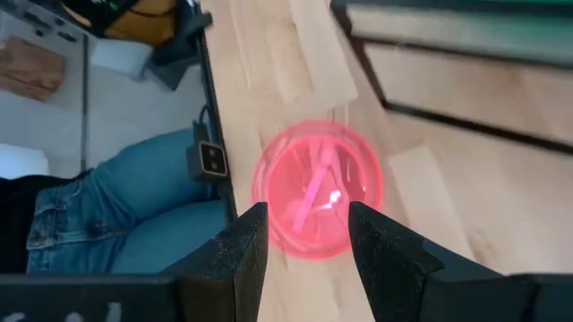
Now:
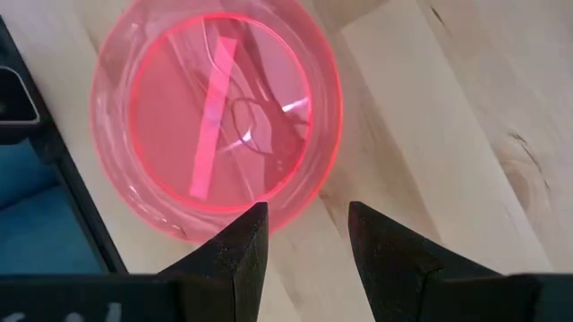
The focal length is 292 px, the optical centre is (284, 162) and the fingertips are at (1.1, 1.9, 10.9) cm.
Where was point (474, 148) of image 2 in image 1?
[455, 235]
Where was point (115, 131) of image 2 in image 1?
[262, 187]
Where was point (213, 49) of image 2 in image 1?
[321, 156]
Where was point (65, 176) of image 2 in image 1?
[228, 204]
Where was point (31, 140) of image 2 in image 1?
[212, 184]
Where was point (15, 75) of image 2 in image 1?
[221, 150]
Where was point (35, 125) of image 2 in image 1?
[223, 176]
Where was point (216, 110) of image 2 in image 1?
[315, 187]
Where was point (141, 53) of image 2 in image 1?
[284, 151]
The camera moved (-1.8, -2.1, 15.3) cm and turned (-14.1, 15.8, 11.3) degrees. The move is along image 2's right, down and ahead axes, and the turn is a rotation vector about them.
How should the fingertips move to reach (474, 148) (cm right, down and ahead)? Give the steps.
Same point in image 1: (455, 235)
Lens distortion: small
With the camera's turn undone = (455, 235) rotated by (14.1, -15.8, -11.3) degrees = (361, 135)
Disparity in x = 361 - 474 = -113 px
Pixels from centre = 361 - 284 = 77 px
Depth = (focal length * move right - pixels from centre * move ahead) / disparity = (292 * (-1.8) - 77 * 15.3) / (-113) = (-525.6 - 1178.1) / (-113) = -1703.7 / (-113) = 15.1 cm
Right of the camera = (x - centre x) * depth / focal length = (474 - 284) * 15.1 / 292 = 9.8 cm
Down from the camera = (y - centre y) * depth / focal length = (148 - 162) * 15.1 / 292 = -0.7 cm
From the fingertips = (right, down, depth) - fingertips = (9.8, -0.7, 15.1) - (1.1, 1.9, 10.9) = (8.7, -2.6, 4.2) cm
Between the fingers? no
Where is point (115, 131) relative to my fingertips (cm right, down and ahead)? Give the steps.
Same point in image 1: (262, 187)
Lens distortion: small
With the camera's turn undone = (262, 187) rotated by (14.1, -15.8, -11.3) degrees = (175, 127)
Disparity in x = 175 - 115 = 60 px
Pixels from centre = 175 - 284 = -109 px
Depth = (focal length * move right - pixels from centre * move ahead) / disparity = (292 * (-1.8) - (-109) * 15.3) / 60 = (-525.6 - (-1667.7)) / 60 = 1142.1 / 60 = 19.0 cm
Right of the camera = (x - centre x) * depth / focal length = (115 - 284) * 19.0 / 292 = -11.0 cm
Down from the camera = (y - centre y) * depth / focal length = (131 - 162) * 19.0 / 292 = -2.0 cm
From the fingertips = (right, down, depth) - fingertips = (-11.0, -2.0, 19.0) - (1.1, 1.9, 10.9) = (-12.1, -3.9, 8.1) cm
Between the fingers? no
